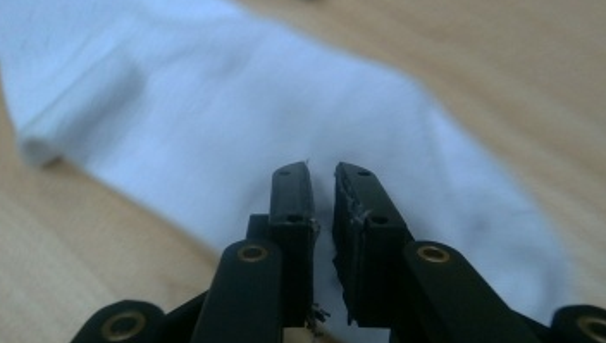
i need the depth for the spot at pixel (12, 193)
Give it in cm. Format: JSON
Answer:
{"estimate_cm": 12.4}
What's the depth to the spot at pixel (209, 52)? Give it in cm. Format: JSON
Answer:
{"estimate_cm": 14.5}
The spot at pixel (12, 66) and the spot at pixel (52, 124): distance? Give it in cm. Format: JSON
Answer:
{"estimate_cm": 3.5}
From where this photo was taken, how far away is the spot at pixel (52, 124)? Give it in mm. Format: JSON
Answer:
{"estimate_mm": 124}
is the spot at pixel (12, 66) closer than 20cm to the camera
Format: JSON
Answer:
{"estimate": true}
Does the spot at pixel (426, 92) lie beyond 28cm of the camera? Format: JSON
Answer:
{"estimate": false}
